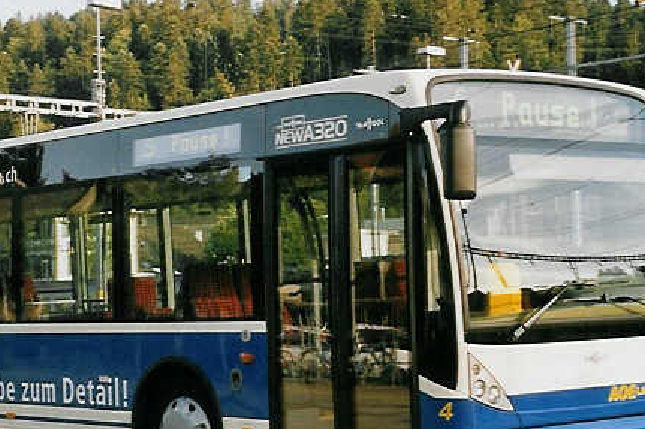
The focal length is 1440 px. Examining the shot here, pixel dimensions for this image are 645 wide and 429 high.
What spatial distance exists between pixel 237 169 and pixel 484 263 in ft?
7.88

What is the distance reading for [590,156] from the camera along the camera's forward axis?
10.1 m

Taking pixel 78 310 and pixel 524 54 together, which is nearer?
pixel 78 310

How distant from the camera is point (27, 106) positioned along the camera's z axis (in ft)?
194

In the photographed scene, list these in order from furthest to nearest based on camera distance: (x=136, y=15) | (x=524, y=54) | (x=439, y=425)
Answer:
1. (x=136, y=15)
2. (x=524, y=54)
3. (x=439, y=425)

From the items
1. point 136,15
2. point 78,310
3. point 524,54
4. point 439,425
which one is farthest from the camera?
point 136,15

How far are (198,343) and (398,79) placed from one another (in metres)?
2.75

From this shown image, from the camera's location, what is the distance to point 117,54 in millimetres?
68599

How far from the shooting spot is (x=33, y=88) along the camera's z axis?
222 ft

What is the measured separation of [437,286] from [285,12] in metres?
66.8

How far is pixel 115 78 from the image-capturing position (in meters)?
65.2

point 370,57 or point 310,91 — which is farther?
point 370,57

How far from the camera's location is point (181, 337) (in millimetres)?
11226

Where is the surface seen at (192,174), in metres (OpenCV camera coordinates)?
(-1.03, -0.32, 11.34)

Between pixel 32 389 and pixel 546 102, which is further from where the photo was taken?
pixel 32 389

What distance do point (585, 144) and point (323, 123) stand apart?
184 centimetres

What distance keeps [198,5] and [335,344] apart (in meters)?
66.6

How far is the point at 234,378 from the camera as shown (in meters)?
10.7

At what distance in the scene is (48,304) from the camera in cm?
1268

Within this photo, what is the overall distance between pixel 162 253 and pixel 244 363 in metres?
1.36

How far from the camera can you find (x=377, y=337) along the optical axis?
9.67 m

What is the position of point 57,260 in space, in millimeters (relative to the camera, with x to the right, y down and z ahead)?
(-2353, 413, 12688)

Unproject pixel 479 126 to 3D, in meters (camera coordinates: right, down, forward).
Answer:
(1.06, -0.60, 9.73)
